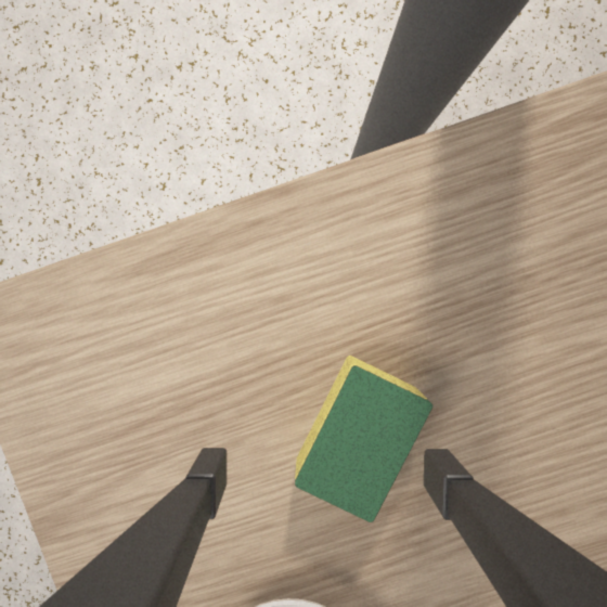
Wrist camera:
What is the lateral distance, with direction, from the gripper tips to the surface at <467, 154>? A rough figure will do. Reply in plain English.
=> About 11 cm right.
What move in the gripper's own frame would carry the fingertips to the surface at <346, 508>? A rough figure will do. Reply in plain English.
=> You'd move 2 cm right, 8 cm down and 11 cm forward.
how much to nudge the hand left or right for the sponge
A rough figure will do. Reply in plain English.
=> 3 cm right, approximately.
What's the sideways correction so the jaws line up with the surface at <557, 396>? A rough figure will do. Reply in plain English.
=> It comes to 18 cm right.
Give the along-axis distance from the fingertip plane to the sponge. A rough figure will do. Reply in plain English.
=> 11 cm forward.
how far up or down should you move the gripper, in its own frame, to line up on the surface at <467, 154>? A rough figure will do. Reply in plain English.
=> I'd say 15 cm up.
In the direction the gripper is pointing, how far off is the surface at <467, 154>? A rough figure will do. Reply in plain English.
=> Estimated 14 cm.
